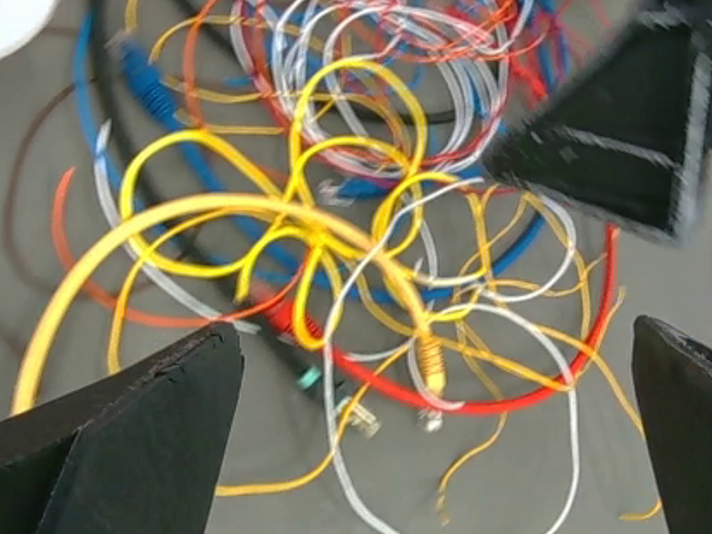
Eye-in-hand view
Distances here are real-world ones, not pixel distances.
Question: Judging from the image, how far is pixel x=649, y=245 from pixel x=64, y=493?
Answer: Approximately 43 cm.

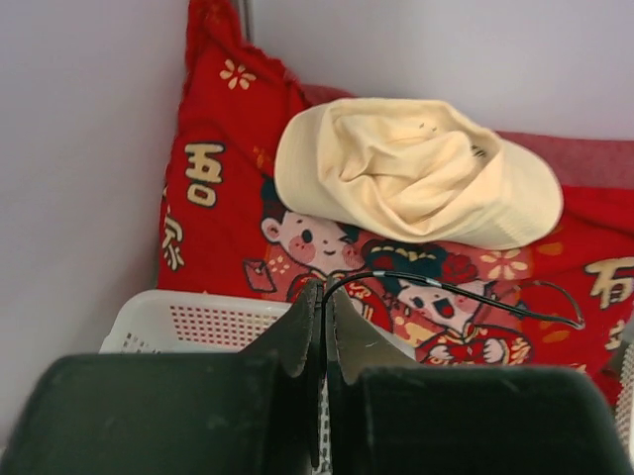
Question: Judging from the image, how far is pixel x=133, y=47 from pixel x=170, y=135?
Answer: Approximately 13 cm.

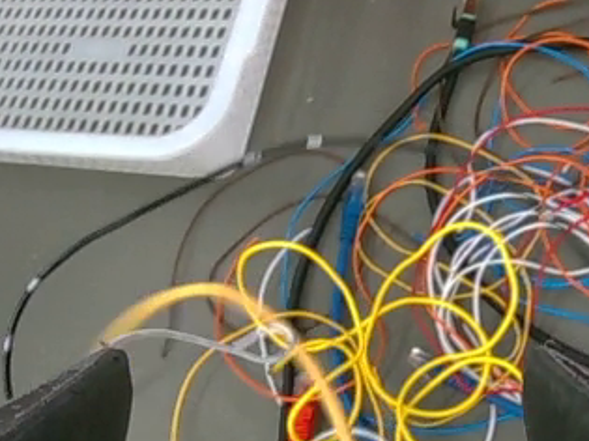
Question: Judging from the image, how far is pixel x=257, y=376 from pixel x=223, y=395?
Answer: Approximately 2 cm.

